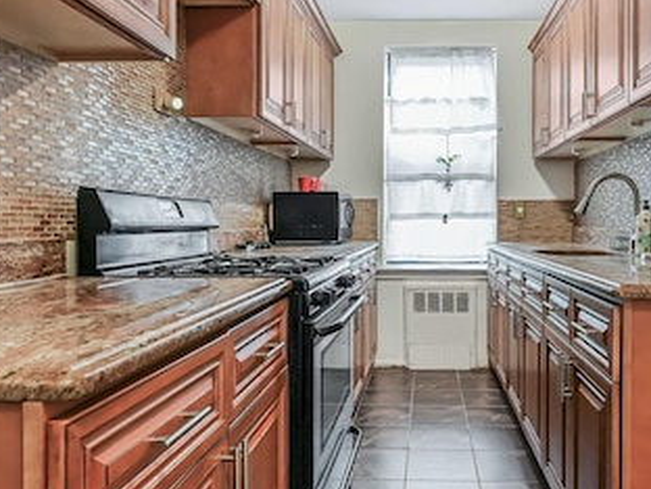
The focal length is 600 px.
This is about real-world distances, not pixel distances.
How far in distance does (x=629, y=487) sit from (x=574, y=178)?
3.16 meters

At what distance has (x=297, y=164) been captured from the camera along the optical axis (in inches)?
176

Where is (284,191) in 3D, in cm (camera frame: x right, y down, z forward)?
(-26, -38, 421)

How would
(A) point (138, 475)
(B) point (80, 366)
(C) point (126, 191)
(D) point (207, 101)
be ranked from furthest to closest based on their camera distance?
(D) point (207, 101) > (C) point (126, 191) > (A) point (138, 475) > (B) point (80, 366)

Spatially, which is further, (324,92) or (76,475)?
(324,92)

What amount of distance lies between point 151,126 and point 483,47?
2.84 meters

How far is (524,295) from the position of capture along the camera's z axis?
105 inches

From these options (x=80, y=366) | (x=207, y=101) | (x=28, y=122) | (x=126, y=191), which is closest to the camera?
(x=80, y=366)

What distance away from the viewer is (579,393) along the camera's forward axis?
175 centimetres

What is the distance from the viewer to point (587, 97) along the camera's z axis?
2.71 metres

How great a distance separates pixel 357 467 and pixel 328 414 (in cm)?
86

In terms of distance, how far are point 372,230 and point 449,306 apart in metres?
0.81

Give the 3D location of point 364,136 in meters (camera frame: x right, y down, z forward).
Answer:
(0.31, -0.81, 4.47)

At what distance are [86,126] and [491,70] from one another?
319 centimetres

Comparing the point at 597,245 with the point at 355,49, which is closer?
the point at 597,245

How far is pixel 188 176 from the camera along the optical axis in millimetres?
2726

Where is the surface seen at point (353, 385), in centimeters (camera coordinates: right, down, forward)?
(14, 63, 274)

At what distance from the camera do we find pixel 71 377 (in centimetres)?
71

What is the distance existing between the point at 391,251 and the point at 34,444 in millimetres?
3883

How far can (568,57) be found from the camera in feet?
10.1

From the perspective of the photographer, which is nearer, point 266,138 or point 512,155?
point 266,138

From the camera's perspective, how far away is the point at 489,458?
2671mm

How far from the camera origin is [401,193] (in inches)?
176
